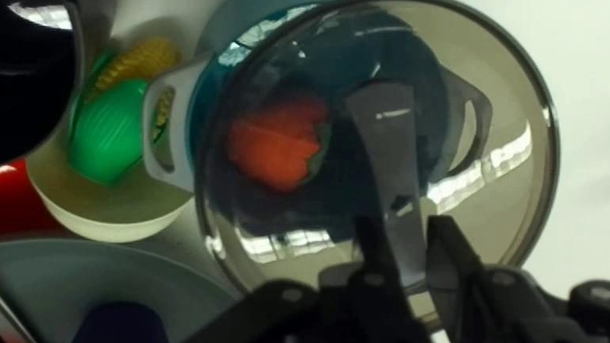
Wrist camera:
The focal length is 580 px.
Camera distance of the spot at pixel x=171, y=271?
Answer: Around 337 millimetres
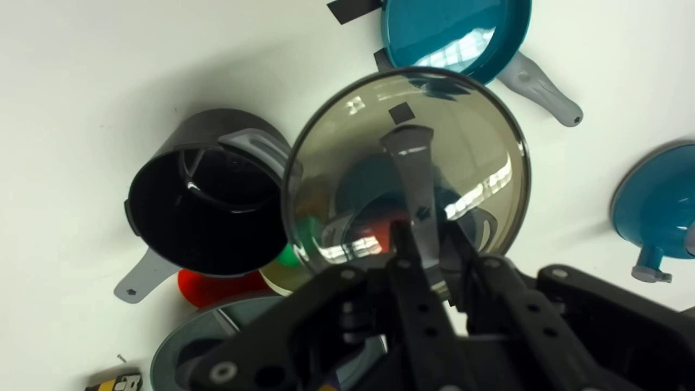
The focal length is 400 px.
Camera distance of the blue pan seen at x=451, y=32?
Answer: Around 320 millimetres
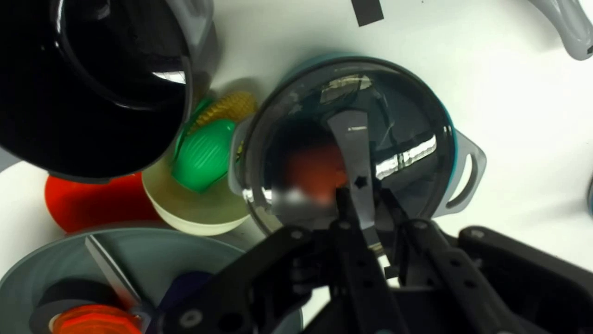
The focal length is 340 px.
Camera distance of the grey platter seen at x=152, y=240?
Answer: Around 276 millimetres
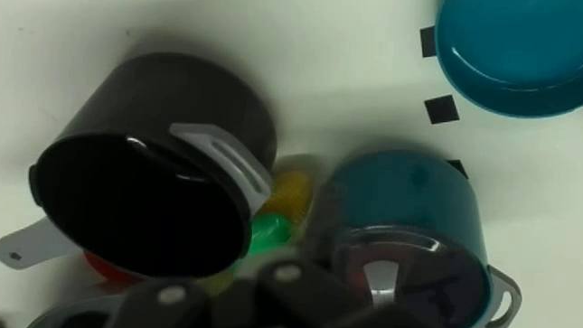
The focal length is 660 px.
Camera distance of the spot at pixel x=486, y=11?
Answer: Around 350 millimetres
